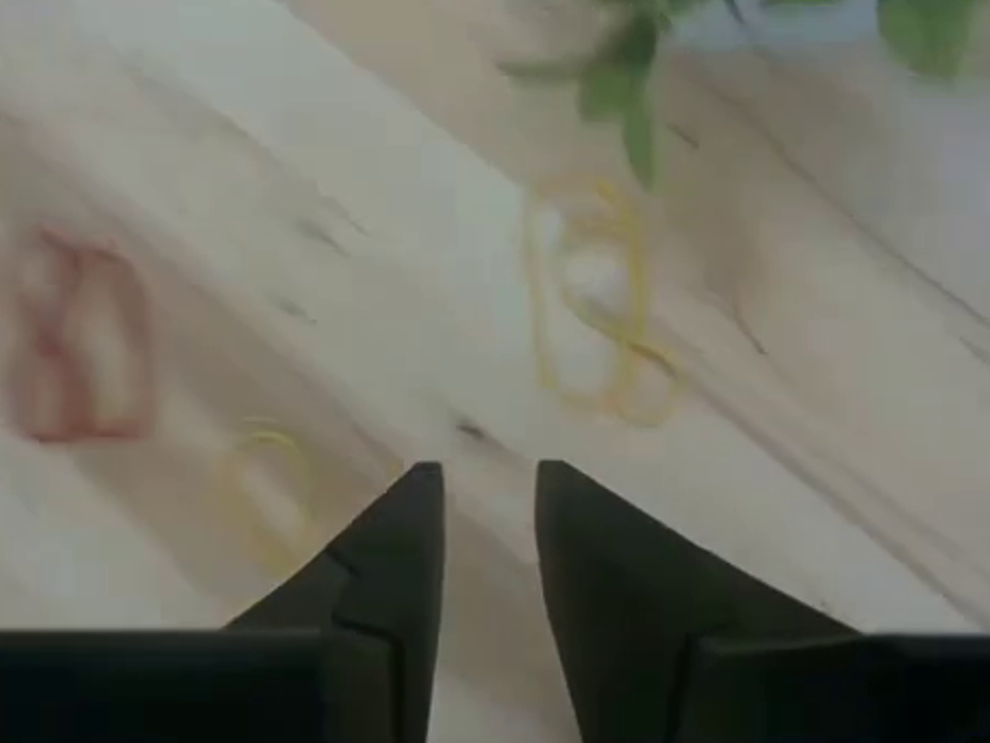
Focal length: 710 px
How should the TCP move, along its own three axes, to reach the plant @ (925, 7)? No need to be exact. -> Move 3 inches to the right, 3 inches up and 1 inch forward.
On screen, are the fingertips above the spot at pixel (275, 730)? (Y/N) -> Y.
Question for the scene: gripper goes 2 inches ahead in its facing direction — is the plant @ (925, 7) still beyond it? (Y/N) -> N
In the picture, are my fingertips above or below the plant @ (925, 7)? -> The fingertips appear below the plant @ (925, 7) in the picture.
